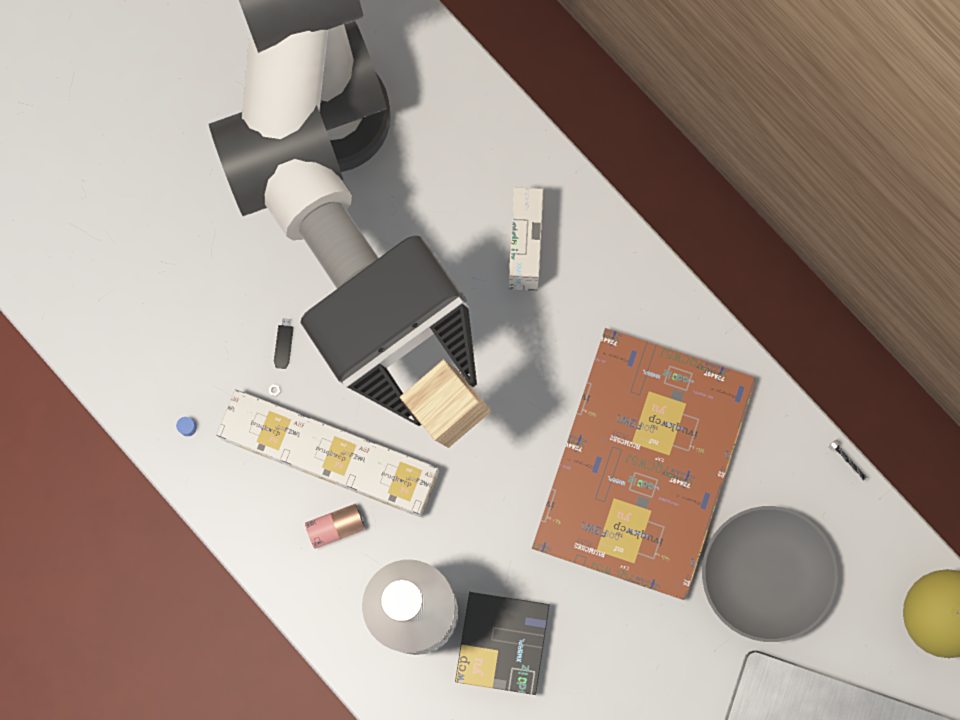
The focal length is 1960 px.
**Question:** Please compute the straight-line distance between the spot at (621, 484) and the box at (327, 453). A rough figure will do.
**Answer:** I get 0.3 m.

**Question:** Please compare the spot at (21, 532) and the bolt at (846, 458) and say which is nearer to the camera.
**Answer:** The bolt at (846, 458) is the nearer one.

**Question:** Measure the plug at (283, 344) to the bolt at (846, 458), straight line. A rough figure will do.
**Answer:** Just about 0.5 m.

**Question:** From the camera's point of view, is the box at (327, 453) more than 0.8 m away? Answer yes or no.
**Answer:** Yes

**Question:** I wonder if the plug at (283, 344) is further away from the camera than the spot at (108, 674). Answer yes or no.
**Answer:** No

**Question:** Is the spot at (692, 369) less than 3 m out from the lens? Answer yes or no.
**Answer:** Yes

